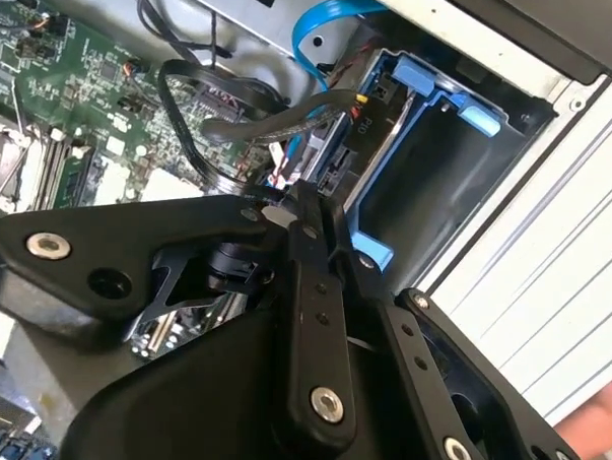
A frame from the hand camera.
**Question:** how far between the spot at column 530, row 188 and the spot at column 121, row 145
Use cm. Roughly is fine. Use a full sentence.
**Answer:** The distance of the spot at column 530, row 188 from the spot at column 121, row 145 is about 33 centimeters.

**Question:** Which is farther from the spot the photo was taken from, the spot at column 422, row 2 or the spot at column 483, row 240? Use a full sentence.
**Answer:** Comparing the spot at column 422, row 2 with the spot at column 483, row 240, the object at greater depth is the spot at column 483, row 240.

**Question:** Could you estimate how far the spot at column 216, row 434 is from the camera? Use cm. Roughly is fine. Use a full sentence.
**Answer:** Looking through the camera, the spot at column 216, row 434 is about 6 centimeters away.

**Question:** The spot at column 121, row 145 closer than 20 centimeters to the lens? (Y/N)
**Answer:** N

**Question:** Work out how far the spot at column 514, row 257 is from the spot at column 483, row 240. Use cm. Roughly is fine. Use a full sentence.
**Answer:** From the spot at column 514, row 257 to the spot at column 483, row 240 it is 3 centimeters.

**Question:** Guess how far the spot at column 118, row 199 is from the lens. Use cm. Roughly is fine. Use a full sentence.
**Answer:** The picture puts the spot at column 118, row 199 at a depth of 35 centimeters.

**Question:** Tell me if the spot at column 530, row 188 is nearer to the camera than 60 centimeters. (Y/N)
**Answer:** Y

